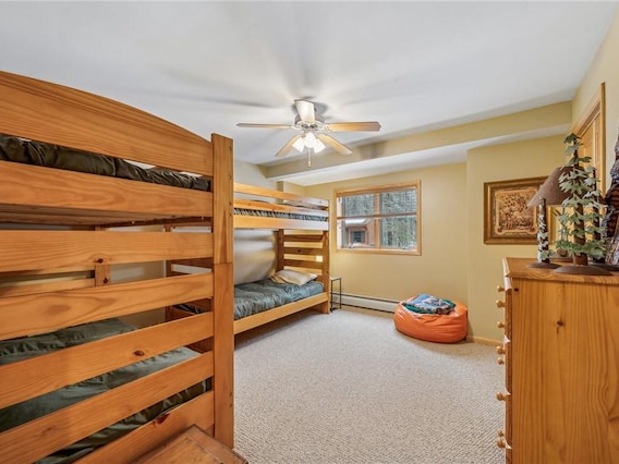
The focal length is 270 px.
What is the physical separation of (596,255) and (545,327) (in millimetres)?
351

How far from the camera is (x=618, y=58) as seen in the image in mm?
1389

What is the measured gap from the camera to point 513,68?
1870 mm

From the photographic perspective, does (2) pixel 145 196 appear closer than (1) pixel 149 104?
Yes

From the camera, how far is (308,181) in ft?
16.0

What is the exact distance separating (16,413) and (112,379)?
0.98 ft

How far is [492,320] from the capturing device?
294 cm

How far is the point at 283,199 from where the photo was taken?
12.2 feet

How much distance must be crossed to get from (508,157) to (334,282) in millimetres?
3135

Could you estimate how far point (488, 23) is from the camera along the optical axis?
4.83 ft

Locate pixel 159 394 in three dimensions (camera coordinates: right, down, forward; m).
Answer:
(-0.60, 0.66, 1.08)

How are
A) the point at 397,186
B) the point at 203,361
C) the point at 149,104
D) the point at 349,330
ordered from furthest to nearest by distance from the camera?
the point at 397,186
the point at 349,330
the point at 149,104
the point at 203,361

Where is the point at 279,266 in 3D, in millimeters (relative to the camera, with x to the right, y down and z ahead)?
(-524, 604, 4709)

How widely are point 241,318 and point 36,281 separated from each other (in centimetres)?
182

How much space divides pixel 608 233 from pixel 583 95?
1519 millimetres

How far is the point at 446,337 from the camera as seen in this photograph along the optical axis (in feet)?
9.69

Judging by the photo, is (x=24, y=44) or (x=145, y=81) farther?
(x=145, y=81)

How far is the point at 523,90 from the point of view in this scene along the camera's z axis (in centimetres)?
217

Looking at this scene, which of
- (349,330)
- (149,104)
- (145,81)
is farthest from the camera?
(349,330)

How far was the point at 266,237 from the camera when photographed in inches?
179

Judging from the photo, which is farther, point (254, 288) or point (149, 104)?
point (254, 288)

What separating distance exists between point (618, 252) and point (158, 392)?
187 centimetres

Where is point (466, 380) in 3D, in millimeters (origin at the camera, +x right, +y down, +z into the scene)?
(1320, 1246, 2236)
